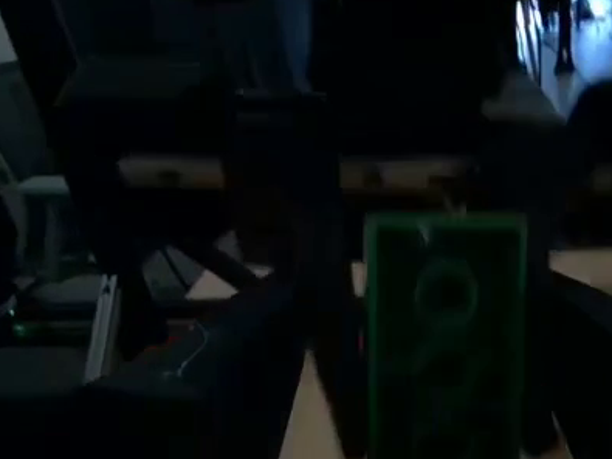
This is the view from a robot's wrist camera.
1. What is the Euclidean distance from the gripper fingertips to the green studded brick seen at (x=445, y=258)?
1.6 centimeters.
